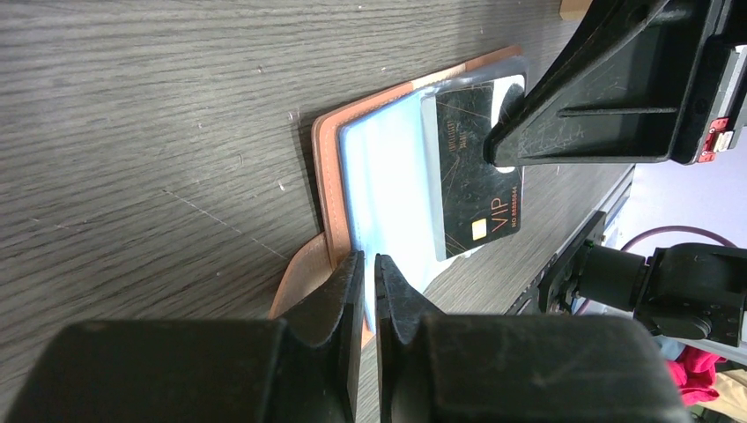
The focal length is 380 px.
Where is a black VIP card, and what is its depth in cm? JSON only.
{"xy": [481, 189], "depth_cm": 19.3}
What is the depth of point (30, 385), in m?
0.031
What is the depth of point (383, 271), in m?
0.117
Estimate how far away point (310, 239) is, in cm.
13.7
